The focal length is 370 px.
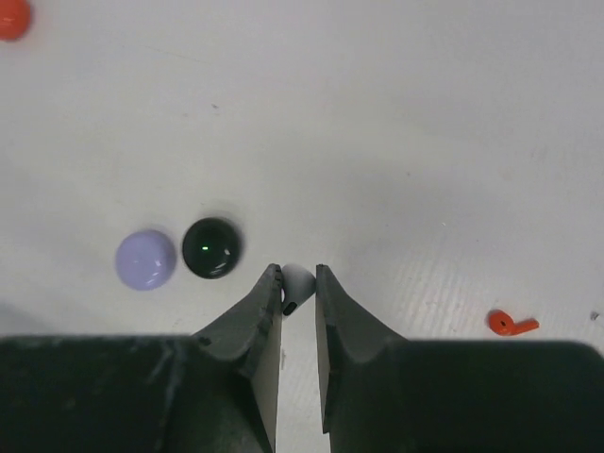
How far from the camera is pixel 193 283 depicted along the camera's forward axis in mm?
308

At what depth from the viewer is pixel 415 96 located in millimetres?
282

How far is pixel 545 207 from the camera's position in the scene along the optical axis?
26.0 centimetres

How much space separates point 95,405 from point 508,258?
11.22 inches

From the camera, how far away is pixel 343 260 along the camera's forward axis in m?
0.285

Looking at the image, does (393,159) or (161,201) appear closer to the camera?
(393,159)

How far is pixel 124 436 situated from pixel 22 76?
449mm

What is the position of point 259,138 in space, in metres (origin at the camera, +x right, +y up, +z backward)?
(-0.037, 0.075, -0.304)

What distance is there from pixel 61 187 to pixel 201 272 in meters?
0.170

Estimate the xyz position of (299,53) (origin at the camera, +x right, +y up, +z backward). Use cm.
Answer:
(-0.3, 14.5, -30.2)

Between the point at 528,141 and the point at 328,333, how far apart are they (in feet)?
0.843

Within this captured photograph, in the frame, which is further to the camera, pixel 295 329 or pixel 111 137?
pixel 111 137

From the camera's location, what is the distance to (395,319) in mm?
275

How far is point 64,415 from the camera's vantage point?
0.030 meters

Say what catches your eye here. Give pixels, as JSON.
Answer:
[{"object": "white earbud", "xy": [298, 280]}]

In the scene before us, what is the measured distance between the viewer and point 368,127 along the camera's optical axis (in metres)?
0.288

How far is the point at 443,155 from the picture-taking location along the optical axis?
276 millimetres

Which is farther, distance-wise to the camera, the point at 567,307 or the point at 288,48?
the point at 288,48
